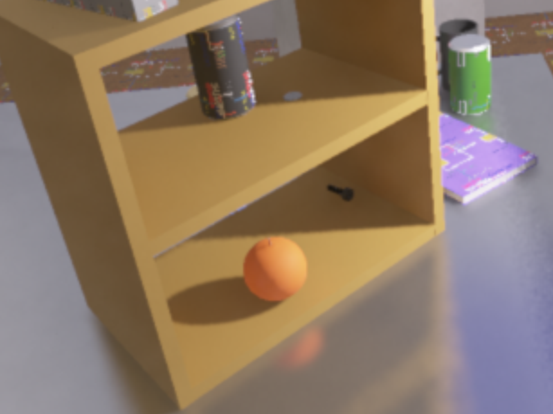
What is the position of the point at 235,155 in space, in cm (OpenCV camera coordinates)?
(-4.5, -5.7, 82.7)

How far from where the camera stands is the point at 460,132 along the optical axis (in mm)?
1188

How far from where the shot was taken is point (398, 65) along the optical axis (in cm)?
90.6

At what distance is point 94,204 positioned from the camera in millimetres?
745

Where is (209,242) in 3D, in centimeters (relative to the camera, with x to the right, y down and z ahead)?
(-9.1, 4.8, 104.1)

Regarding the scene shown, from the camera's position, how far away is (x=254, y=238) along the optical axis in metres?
1.033

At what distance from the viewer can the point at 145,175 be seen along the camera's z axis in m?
0.821

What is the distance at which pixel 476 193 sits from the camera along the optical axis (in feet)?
3.483

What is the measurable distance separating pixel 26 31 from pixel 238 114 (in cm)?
29.1

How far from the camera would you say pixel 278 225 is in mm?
1048

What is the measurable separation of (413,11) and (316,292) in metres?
0.352

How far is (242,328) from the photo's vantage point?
89.2cm

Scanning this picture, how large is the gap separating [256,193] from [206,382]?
0.220 metres
